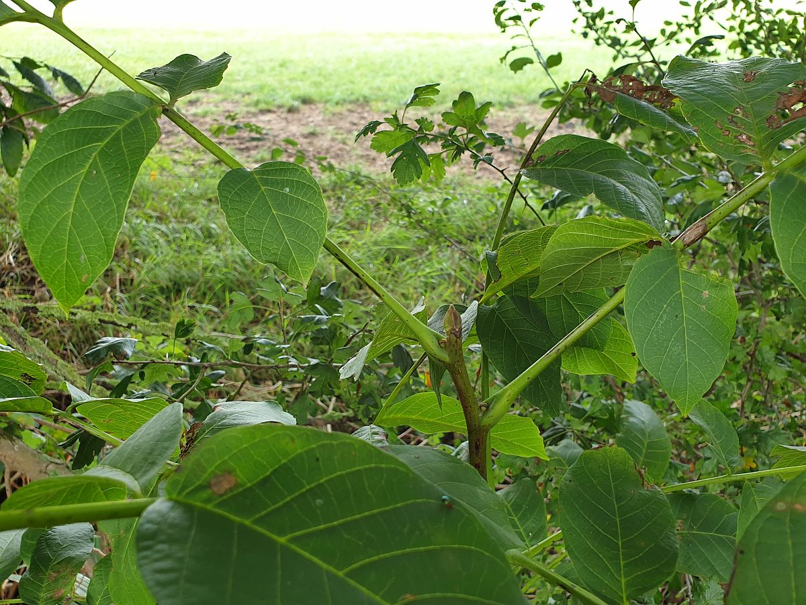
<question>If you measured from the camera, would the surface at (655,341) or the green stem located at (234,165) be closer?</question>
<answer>The surface at (655,341)</answer>
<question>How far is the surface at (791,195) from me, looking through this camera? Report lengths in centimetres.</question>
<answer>41.1 cm</answer>
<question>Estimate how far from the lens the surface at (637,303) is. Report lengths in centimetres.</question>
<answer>41.6 cm</answer>
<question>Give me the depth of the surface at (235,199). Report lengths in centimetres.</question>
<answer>48.4 cm</answer>
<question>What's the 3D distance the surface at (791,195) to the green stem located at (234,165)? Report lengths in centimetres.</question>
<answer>25.6 cm</answer>
